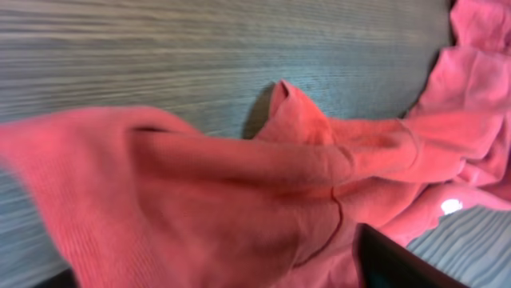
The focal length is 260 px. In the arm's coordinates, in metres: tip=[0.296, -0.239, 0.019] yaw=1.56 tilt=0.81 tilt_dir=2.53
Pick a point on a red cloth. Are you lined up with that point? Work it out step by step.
Red cloth: pixel (178, 208)
Spot straight below the gripper: (227, 228)
Offset right in the image ≈ -0.022 m
Offset up in the image ≈ 0.009 m
Image right, in the arm's axes = (cos(yaw), sin(yaw)) = (cos(1.56), sin(1.56)) = (0.011, 1.000)
Image up, in the arm's axes = (-sin(yaw), cos(yaw)) = (-1.000, 0.011)
Move = offset right × image right + offset up × image up = -0.022 × (0.011, 1.000) + 0.009 × (-1.000, 0.011) = (-0.009, -0.022) m
Target = tip + move = (0.296, -0.239) + (-0.009, -0.022) = (0.287, -0.261) m
Length of the move = √((-0.009)² + (-0.022)²) = 0.024 m
Lined up (within 0.02 m)? 0.024 ≥ 0.02, so no
